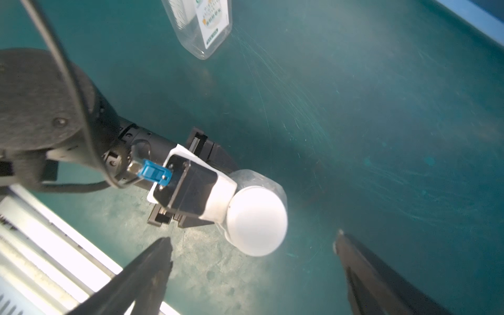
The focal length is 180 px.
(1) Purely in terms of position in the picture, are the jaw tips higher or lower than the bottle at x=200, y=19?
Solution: lower
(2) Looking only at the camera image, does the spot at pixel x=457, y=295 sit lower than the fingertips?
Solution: yes
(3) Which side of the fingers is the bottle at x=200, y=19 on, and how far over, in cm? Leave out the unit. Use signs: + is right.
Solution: -7.5
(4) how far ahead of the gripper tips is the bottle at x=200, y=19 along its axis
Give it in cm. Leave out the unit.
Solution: 23.1
